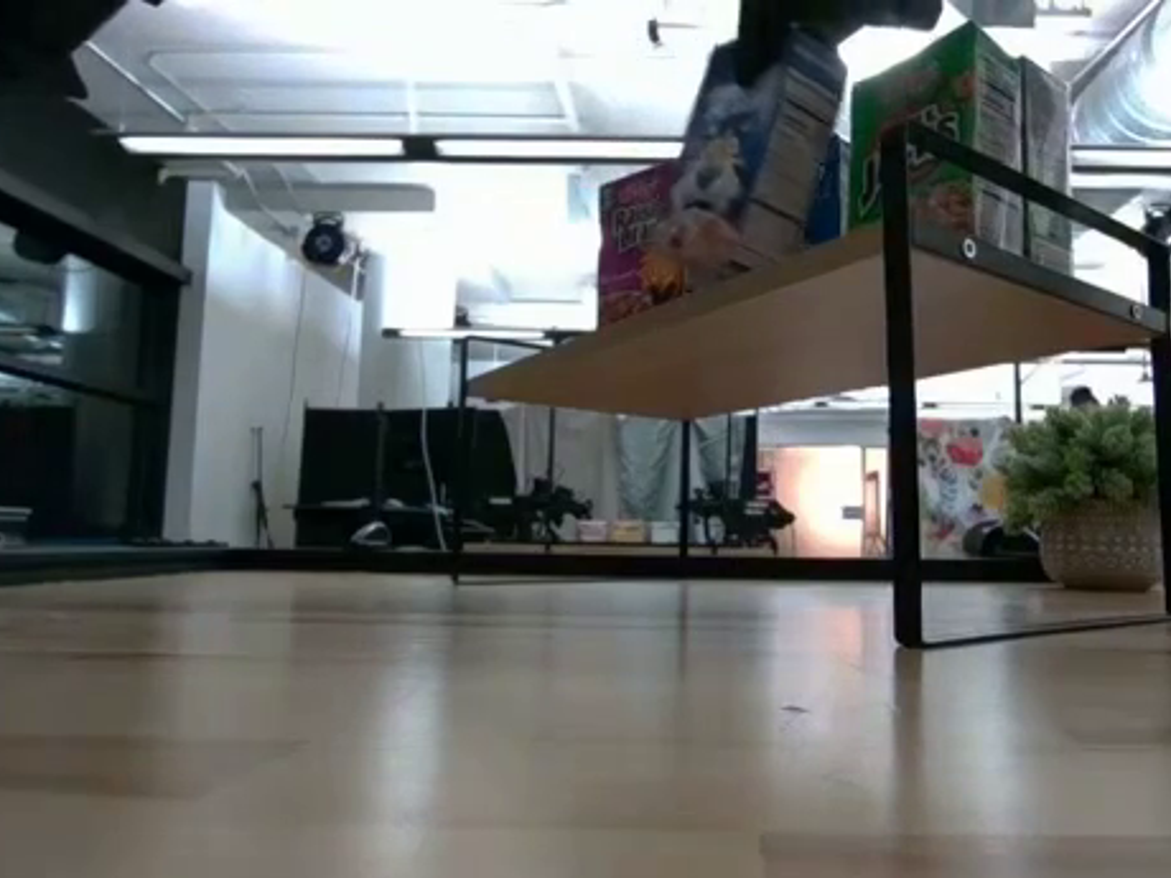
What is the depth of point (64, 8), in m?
0.405
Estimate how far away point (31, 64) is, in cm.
41.1
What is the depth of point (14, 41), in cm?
40.8
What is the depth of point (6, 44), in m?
0.406
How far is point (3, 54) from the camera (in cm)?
40.7
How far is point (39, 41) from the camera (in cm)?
41.6
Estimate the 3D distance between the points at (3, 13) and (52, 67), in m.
0.027
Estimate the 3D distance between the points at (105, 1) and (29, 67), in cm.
5.0
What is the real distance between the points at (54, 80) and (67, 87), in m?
0.007
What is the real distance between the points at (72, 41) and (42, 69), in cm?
2.4
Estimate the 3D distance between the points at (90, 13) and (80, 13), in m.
0.004
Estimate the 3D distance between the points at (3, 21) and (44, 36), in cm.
1.6
